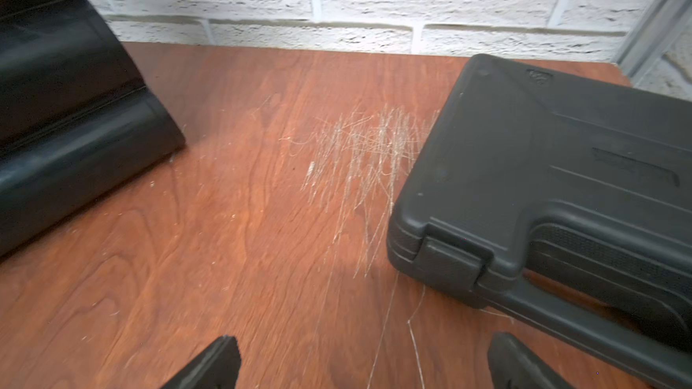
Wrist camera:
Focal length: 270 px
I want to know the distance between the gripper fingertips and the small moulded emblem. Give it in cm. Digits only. 22.2
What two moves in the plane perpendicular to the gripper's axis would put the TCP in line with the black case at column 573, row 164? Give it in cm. right by 12.0 and up by 3.6
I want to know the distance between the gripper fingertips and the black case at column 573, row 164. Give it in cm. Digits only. 15.2
